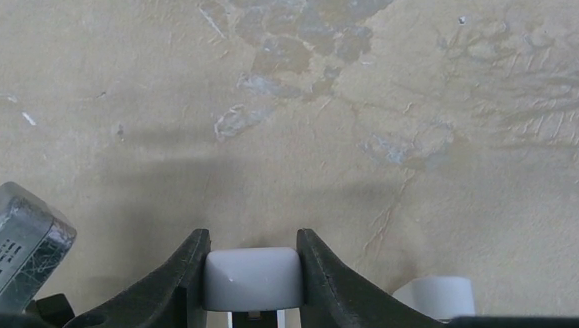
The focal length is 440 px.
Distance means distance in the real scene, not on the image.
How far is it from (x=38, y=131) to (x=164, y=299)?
0.193m

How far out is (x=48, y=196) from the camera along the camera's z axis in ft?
0.765

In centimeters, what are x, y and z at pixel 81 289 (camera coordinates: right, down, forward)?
(-11.9, 7.2, 23.6)

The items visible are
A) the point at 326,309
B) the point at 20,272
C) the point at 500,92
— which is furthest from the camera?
the point at 500,92

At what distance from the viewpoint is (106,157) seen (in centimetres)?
23.1

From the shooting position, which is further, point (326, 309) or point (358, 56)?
point (358, 56)

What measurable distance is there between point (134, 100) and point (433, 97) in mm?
153

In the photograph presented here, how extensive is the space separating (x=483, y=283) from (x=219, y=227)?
0.141m

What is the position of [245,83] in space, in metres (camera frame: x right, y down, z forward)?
(-0.023, -0.041, 0.226)

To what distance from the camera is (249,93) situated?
22.6 cm

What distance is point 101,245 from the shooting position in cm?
23.4

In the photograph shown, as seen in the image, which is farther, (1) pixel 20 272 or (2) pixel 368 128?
(2) pixel 368 128

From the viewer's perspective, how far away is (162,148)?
229mm

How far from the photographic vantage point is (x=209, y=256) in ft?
0.406

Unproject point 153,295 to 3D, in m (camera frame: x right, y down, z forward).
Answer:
(-0.028, 0.027, 0.085)

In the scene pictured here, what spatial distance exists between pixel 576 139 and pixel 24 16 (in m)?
0.290

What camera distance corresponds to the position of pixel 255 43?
8.83 inches

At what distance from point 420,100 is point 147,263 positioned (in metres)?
0.168

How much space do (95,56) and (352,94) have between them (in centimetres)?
13.6

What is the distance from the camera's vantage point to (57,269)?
0.236m

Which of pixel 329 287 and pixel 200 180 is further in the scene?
pixel 200 180

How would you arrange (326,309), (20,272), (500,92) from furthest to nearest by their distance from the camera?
(500,92), (20,272), (326,309)

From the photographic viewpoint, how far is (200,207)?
0.231 metres
